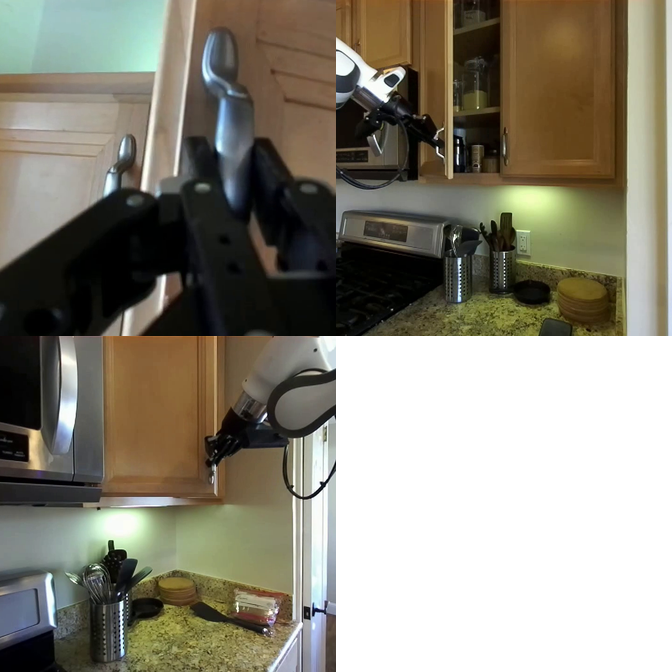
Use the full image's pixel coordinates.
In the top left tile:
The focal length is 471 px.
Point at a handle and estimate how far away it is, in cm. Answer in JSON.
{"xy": [234, 123], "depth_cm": 15.7}
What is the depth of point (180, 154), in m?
0.176
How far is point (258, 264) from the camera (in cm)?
9.1
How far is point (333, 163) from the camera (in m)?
0.197
